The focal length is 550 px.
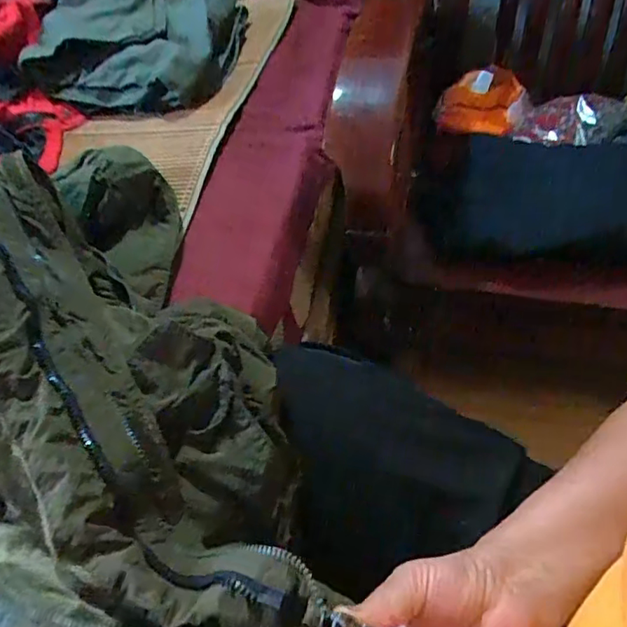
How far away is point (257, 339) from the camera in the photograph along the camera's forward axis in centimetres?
46.8

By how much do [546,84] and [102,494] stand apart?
102.3 centimetres

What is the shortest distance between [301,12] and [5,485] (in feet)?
2.722

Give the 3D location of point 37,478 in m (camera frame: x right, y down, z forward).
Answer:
(-0.165, 0.098, 0.334)

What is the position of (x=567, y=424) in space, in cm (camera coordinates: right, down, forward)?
(37.3, 16.2, 81.5)

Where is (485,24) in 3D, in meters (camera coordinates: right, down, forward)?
(0.234, -0.392, 0.741)

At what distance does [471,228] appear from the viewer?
2.237 ft

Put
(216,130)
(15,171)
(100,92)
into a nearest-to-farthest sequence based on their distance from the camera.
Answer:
(15,171) → (216,130) → (100,92)

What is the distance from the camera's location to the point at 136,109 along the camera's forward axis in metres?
0.716

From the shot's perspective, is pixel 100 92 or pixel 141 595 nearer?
pixel 141 595

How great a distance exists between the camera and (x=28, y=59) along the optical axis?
709mm

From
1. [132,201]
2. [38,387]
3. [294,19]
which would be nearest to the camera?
[38,387]

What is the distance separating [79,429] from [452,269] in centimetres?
46.9

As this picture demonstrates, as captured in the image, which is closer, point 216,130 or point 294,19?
point 216,130

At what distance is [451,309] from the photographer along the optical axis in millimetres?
690

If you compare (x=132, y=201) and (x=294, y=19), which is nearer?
(x=132, y=201)

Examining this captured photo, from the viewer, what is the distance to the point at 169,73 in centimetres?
70.6

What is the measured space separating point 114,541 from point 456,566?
0.655 feet

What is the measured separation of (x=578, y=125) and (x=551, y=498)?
2.021ft

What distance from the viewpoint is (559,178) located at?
698 mm

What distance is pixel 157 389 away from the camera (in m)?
0.385

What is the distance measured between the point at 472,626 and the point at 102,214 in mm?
447

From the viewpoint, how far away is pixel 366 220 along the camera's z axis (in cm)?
68.1
